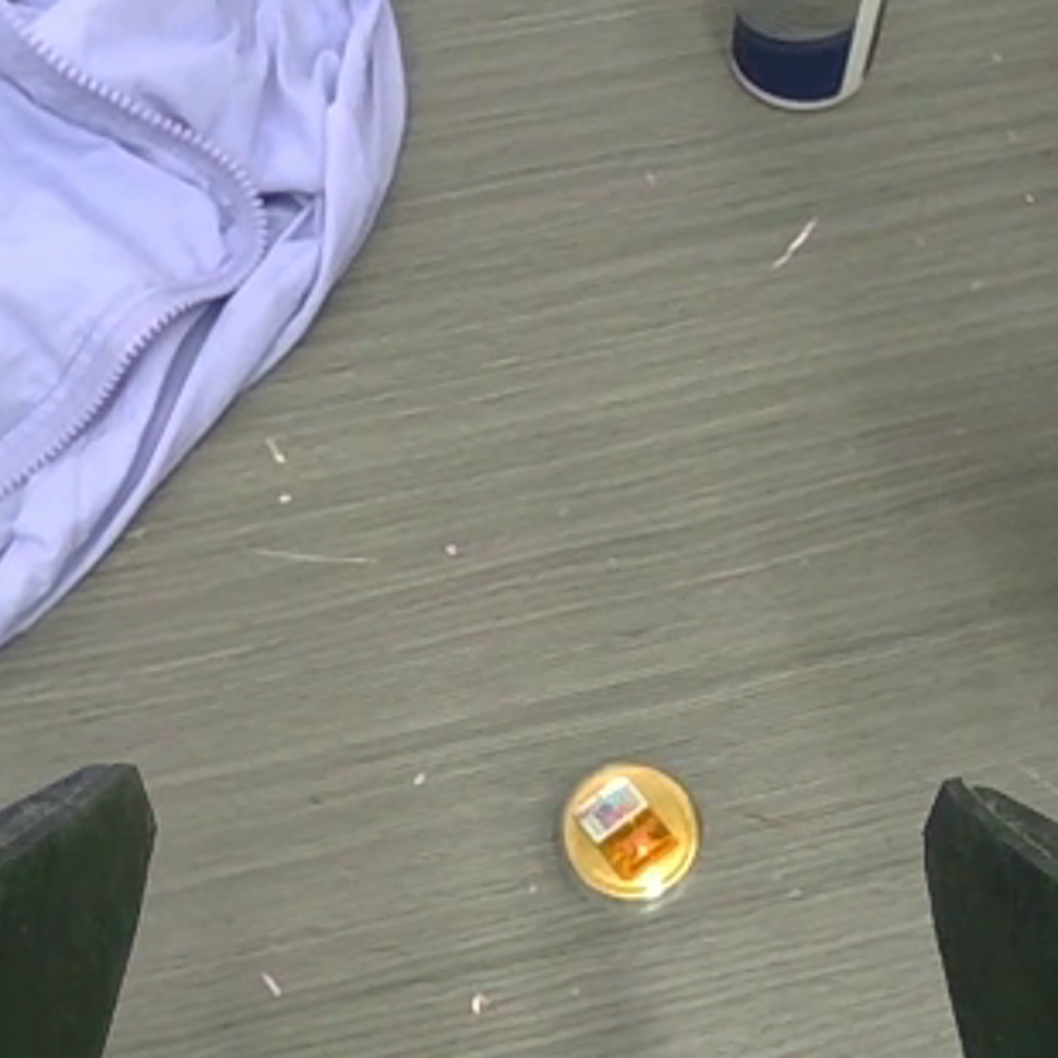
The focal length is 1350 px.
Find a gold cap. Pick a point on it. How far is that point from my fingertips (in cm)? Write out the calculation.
Where the fingertips would meet: at (531, 797), depth ≈ 14.9 cm
Gold cap: at (631, 830), depth ≈ 36.2 cm
Forward = object depth - fingertip depth = 36.2 - 14.9 = 21.3 cm
Right of the fingertips ≈ 2.4 cm
Down from the fingertips ≈ 3.3 cm
Straight-line distance = sqrt(forward^2 + right^2 + down^2) = sqrt(21.3^2 + 2.4^2 + 3.3^2) = 21.7 cm
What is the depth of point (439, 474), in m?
0.421
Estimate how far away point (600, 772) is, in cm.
37.4
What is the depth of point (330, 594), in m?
0.407
